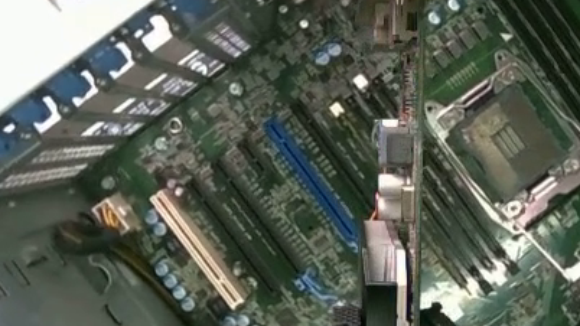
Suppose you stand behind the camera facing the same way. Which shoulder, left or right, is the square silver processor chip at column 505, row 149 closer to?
right

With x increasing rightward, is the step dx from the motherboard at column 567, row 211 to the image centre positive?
no

